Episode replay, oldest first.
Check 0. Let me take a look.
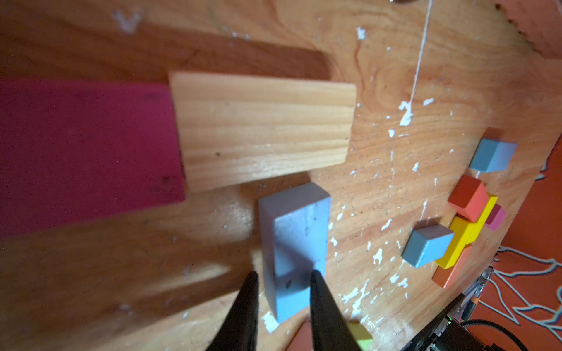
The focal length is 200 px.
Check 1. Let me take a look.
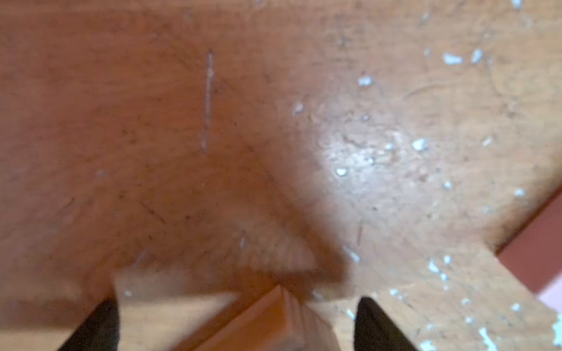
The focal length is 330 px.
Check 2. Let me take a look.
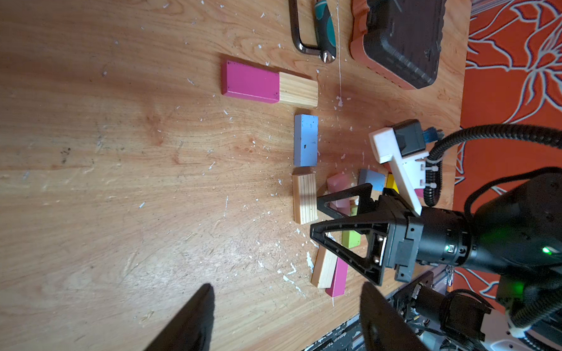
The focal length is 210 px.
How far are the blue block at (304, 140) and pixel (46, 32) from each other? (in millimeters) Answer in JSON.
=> {"value_mm": 224}
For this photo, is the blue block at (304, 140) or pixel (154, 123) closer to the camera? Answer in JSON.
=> {"value": "pixel (154, 123)"}
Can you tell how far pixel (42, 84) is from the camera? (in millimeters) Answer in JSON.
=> {"value_mm": 144}
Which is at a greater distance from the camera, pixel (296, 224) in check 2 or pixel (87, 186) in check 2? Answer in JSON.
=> {"value": "pixel (296, 224) in check 2"}
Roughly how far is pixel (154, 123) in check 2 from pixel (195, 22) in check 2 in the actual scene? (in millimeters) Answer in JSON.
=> {"value_mm": 92}
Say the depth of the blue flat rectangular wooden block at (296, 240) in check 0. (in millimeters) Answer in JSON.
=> {"value_mm": 81}
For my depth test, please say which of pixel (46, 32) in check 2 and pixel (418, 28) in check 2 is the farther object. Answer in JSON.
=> {"value": "pixel (418, 28) in check 2"}
